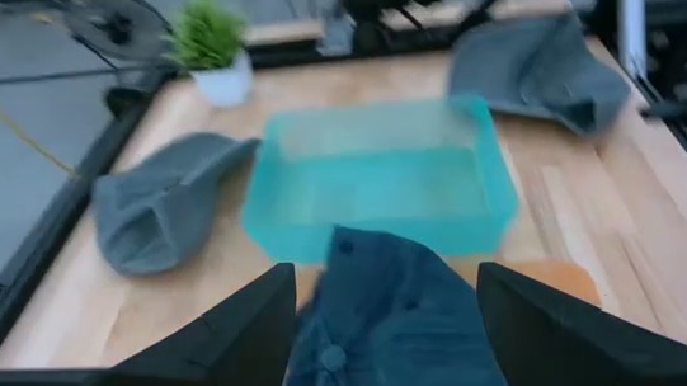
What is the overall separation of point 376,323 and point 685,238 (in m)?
0.33

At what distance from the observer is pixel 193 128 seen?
621mm

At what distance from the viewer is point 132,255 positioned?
43.3 centimetres

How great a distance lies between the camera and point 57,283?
1.459 ft

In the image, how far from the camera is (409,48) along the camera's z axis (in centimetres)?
68.0

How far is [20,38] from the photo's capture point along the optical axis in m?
3.44

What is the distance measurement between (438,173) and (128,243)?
35.5cm

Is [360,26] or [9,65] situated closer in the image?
[360,26]

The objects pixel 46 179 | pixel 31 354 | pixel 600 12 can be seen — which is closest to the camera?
pixel 31 354

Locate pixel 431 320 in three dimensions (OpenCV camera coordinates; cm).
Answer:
(5.2, 7.6, 24.3)

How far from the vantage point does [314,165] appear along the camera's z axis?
20.69 inches

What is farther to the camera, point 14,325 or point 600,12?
point 600,12

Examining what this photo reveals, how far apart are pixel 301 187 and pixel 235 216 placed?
85 mm

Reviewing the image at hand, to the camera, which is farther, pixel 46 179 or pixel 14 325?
pixel 46 179

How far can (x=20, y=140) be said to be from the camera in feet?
7.68

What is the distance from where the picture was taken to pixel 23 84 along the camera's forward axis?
2.83 metres

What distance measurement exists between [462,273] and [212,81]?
1.463 feet

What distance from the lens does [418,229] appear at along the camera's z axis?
370 millimetres

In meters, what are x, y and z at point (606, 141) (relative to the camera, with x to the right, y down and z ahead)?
(0.312, -0.061, 0.486)

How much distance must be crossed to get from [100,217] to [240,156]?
0.570ft

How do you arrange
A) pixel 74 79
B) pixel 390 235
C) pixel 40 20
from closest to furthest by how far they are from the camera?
pixel 390 235 < pixel 74 79 < pixel 40 20

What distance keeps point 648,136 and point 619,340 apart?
53.4cm

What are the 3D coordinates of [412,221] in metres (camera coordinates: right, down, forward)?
(0.060, 0.025, 0.362)
